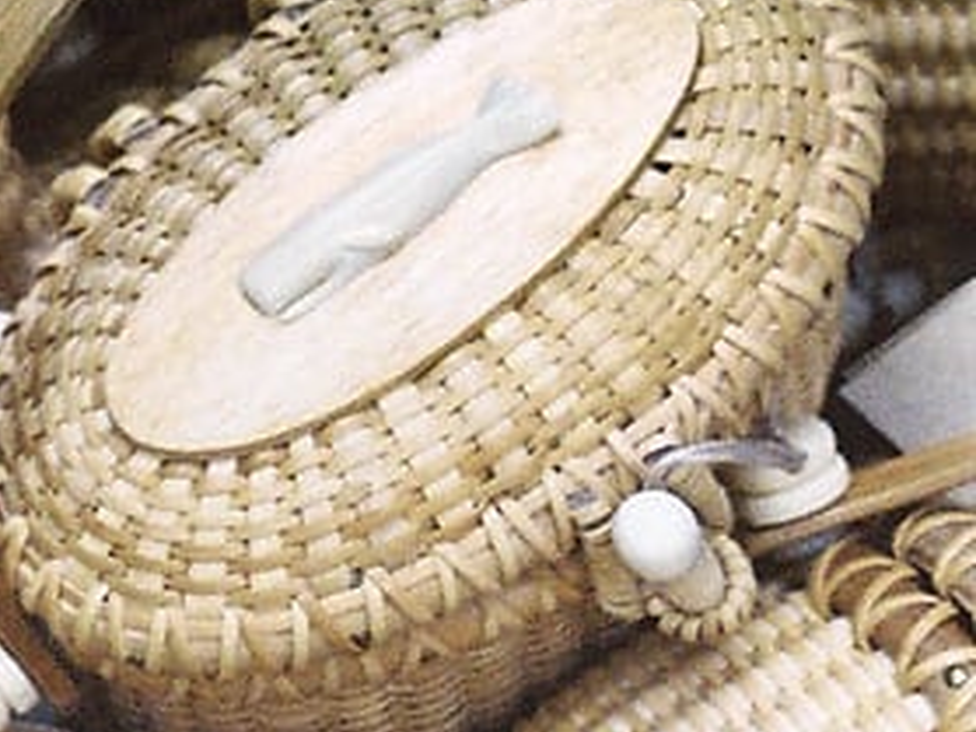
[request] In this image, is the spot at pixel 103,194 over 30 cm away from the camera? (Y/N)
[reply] Y
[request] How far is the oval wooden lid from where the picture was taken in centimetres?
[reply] approx. 58.8 cm
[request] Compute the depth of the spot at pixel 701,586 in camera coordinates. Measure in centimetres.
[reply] approx. 57.0 cm
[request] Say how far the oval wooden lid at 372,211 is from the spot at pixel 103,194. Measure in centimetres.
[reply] approx. 6.8 cm
